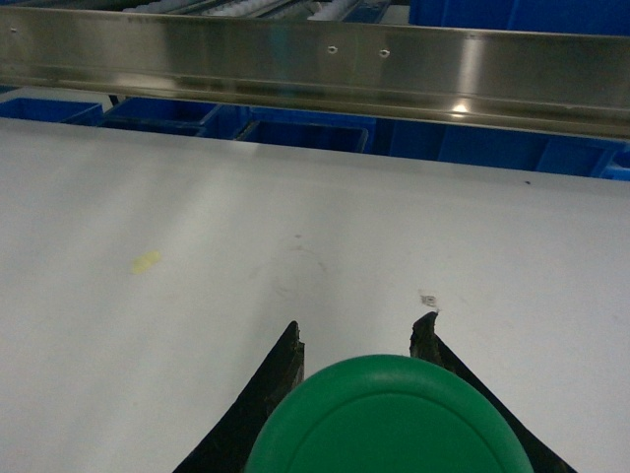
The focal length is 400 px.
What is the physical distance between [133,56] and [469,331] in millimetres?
499

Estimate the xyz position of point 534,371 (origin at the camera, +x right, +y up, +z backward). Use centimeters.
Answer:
(18.2, -10.8, -33.2)

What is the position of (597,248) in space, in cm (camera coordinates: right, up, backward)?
(29.9, -0.5, -42.2)

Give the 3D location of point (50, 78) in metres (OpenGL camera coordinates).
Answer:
(-0.368, 0.226, -0.532)

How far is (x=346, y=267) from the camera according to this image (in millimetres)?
412

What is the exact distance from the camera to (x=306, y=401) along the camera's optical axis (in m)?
0.070

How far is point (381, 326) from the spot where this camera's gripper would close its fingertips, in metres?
0.273

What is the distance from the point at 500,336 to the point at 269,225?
0.881ft

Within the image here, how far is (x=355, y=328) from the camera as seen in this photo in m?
0.364

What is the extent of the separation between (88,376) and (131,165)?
321 millimetres

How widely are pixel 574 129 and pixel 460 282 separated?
0.216 meters

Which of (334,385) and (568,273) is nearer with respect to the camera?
(334,385)

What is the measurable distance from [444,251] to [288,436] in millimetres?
375

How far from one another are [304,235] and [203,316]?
14.2 cm

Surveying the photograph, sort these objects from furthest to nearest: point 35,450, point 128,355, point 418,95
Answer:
point 418,95 → point 128,355 → point 35,450

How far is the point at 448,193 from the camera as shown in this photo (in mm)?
487

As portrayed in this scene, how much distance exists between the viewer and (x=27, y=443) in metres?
0.299

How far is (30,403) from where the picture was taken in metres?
0.321

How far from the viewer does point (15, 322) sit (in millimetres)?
379

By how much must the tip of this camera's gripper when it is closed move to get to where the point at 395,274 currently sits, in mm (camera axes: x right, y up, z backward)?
(67, -8, -303)

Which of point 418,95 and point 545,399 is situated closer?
point 545,399

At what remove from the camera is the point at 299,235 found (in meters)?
0.446

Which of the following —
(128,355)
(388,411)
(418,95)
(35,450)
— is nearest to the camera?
(388,411)

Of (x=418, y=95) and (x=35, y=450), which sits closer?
(x=35, y=450)

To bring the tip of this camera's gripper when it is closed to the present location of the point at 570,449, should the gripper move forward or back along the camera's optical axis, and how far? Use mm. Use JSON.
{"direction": "forward", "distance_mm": 188}

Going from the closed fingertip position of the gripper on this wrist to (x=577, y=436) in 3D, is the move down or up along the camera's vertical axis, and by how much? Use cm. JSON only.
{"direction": "down", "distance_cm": 12.4}

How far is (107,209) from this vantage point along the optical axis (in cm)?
49.1
